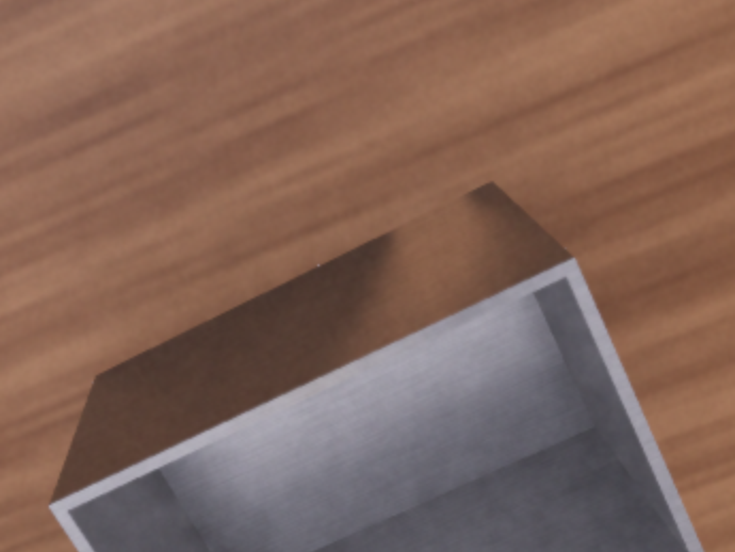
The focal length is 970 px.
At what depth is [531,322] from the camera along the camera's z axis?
208 mm

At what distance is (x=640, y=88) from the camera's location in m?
0.20

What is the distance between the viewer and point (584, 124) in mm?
199

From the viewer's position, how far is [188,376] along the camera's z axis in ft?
0.59

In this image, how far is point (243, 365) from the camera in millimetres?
171

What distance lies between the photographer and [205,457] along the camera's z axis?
209 mm

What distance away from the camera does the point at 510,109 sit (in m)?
0.20

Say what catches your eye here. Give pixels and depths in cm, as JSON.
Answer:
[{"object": "bin", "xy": [371, 478], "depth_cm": 21.5}]

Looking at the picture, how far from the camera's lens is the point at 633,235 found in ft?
0.68
